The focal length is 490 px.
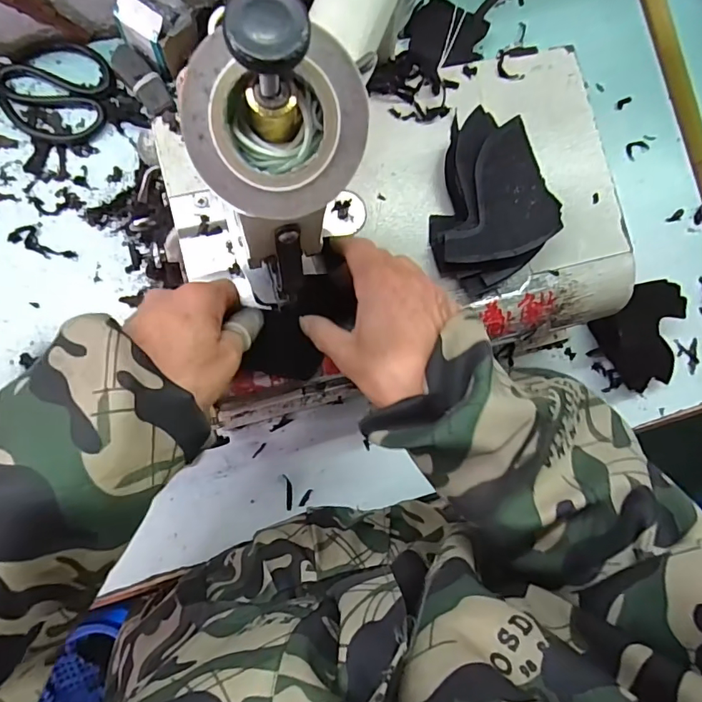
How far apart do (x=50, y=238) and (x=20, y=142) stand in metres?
0.101

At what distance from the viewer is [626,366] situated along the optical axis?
1.694ft

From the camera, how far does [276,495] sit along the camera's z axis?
1.579 ft

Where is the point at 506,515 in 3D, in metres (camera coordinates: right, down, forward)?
(0.082, 0.087, 0.256)

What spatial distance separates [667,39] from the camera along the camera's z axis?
0.577 metres

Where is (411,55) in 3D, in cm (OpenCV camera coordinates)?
(4.6, -22.6, 37.2)

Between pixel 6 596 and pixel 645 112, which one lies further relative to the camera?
pixel 645 112

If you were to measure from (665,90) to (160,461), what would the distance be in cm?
67.8

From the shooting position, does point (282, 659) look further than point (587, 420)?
No

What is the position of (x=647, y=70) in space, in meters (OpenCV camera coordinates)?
(0.353, -0.334, 0.578)

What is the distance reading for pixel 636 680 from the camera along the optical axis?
0.221 m

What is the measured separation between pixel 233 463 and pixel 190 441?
0.235 metres

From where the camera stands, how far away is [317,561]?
0.368 meters

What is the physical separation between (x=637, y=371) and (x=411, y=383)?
0.371 meters

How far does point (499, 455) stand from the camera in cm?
24.7

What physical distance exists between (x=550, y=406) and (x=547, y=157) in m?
0.230

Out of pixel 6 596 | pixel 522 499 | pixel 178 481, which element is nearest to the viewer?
pixel 6 596

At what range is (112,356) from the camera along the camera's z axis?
0.227 meters

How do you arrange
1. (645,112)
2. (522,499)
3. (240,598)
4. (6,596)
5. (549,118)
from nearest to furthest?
1. (6,596)
2. (522,499)
3. (240,598)
4. (549,118)
5. (645,112)

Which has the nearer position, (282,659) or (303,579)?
(282,659)

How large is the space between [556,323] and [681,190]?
1.033 feet

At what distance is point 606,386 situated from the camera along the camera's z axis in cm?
53.3

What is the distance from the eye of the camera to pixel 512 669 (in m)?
0.189
